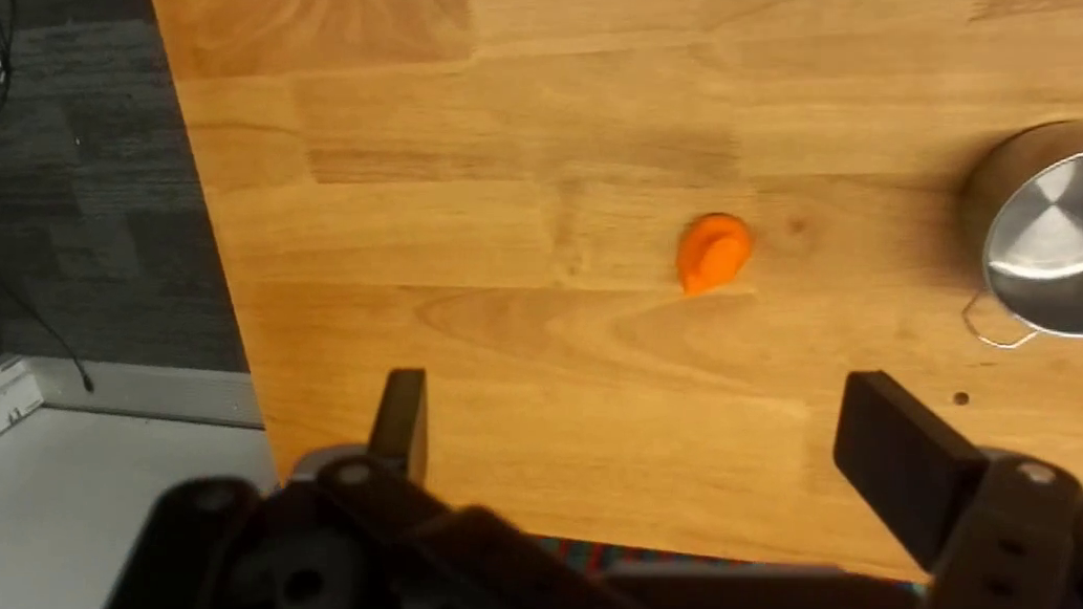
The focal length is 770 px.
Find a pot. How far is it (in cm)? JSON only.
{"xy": [1060, 188], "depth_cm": 40.1}
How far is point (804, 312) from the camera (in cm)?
47.8
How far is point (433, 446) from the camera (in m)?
0.618
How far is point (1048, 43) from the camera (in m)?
0.382
